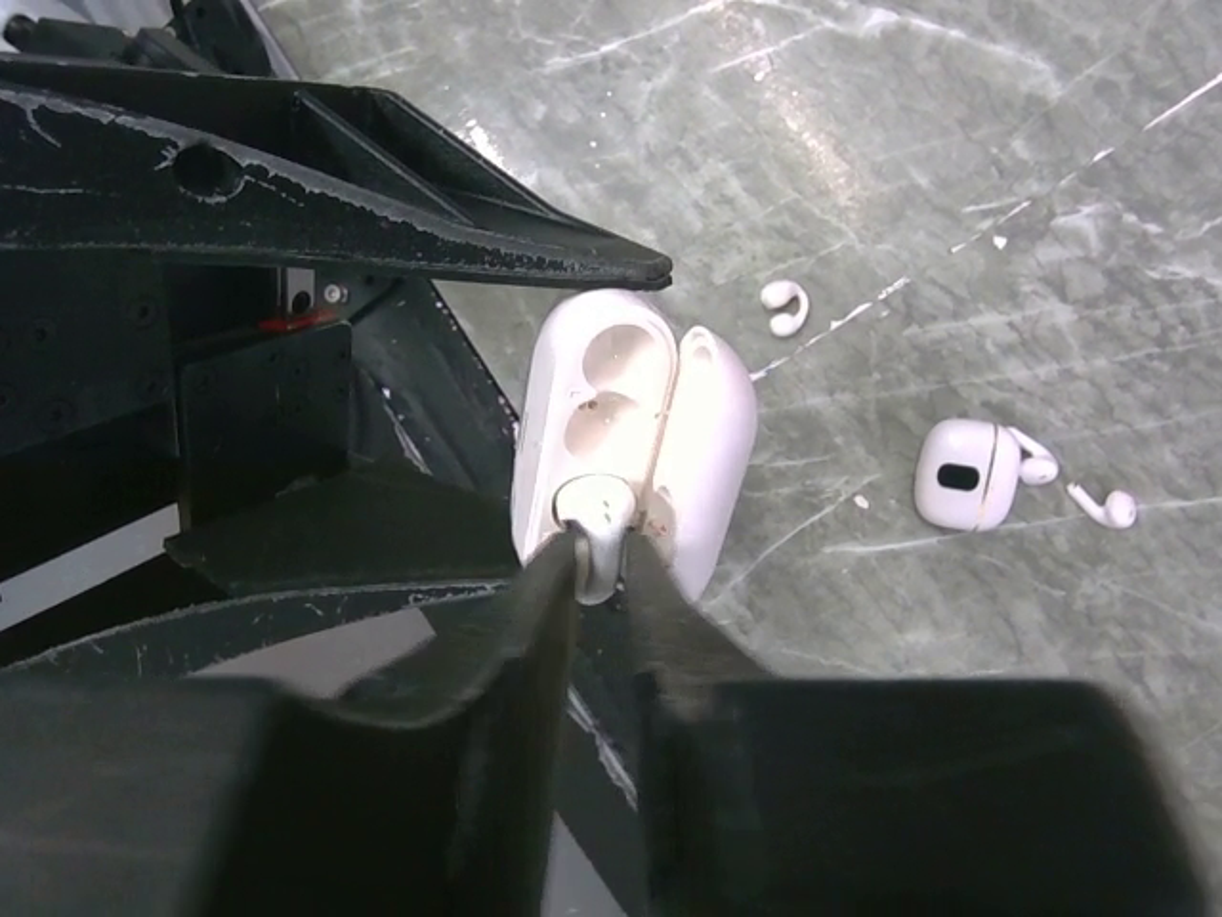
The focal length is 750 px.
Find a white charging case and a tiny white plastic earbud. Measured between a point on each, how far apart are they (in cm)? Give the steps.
White charging case: pixel (969, 459), depth: about 35.5 cm
Tiny white plastic earbud: pixel (1037, 469), depth: about 36.0 cm
Offset across the image: about 3.6 cm
Depth offset = 36.0 - 35.5 = 0.5 cm
Distance = sqrt(offset across the image^2 + depth offset^2) = sqrt(3.6^2 + 0.5^2) = 3.6 cm
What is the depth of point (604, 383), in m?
0.143
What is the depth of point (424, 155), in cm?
16.0
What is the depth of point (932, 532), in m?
0.386
